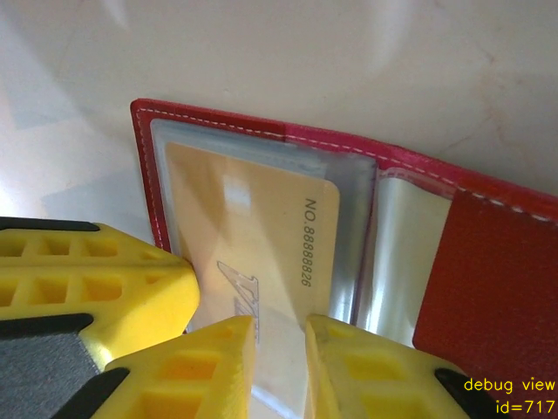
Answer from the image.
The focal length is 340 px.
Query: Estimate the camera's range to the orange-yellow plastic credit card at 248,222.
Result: 0.089 m
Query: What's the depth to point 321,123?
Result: 0.081 m
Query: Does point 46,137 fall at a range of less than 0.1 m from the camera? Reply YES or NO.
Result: NO
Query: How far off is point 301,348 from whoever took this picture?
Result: 0.097 m
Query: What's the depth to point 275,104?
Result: 0.086 m
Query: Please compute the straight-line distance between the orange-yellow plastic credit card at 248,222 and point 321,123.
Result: 0.031 m
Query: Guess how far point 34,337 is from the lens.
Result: 0.074 m
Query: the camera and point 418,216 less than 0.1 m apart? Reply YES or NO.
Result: YES
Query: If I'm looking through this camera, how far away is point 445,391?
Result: 0.057 m
